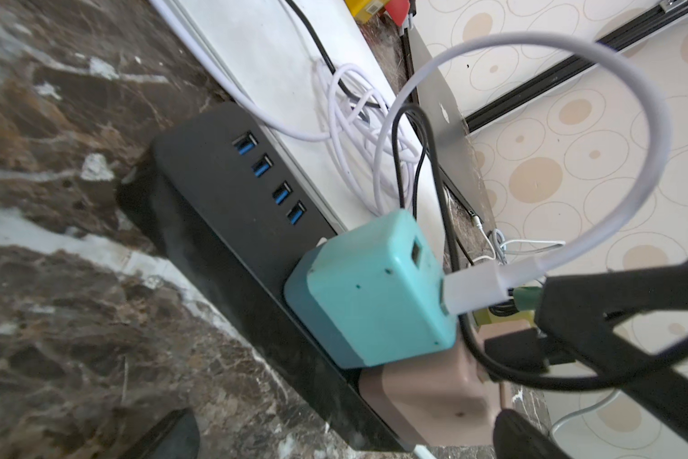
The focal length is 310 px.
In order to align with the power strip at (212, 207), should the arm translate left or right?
My answer: left.
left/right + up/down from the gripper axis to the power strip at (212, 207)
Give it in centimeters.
Shift 4.1 centimeters to the left and 5.6 centimeters up.
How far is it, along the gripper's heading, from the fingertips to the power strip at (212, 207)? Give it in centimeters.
About 3.1 centimeters, forward only.
